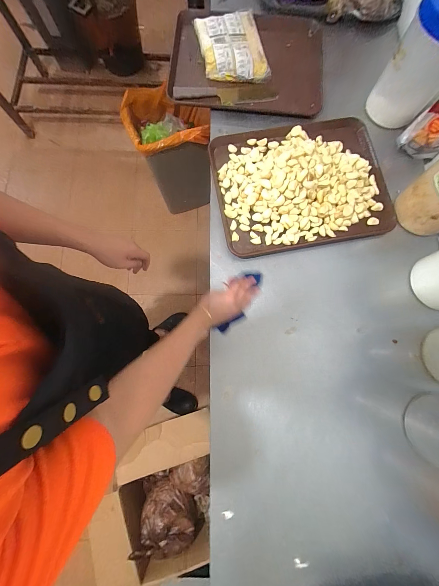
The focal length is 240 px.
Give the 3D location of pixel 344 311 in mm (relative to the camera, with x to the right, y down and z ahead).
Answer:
(312, 45, 600)

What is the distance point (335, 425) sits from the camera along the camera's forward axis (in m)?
0.57

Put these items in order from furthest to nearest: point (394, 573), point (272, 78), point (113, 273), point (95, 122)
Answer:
point (95, 122)
point (113, 273)
point (272, 78)
point (394, 573)

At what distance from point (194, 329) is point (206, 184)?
1010mm

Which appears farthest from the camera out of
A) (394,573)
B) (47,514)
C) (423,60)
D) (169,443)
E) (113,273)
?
(113,273)

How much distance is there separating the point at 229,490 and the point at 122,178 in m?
1.71

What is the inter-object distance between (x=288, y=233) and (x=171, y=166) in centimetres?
81.2

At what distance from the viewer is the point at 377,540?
1.760 feet

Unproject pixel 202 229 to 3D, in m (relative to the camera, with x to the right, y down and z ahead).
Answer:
(-0.103, -0.394, 1.484)

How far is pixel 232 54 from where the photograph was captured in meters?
0.67

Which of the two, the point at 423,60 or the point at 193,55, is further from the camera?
the point at 193,55

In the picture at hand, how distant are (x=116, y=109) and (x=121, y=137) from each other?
0.775ft

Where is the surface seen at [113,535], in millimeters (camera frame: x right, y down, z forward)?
(-416, 954, 947)

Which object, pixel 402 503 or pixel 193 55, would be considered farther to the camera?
pixel 193 55

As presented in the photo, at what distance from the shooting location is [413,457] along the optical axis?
0.57 metres

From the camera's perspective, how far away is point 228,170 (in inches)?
25.62

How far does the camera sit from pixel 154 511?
998 mm

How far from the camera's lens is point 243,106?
0.70 metres

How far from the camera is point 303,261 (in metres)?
0.62

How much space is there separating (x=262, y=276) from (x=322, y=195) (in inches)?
10.21

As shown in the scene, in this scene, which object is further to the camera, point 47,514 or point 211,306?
point 211,306

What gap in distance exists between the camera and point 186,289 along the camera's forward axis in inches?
55.25

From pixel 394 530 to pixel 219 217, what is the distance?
2.736 feet
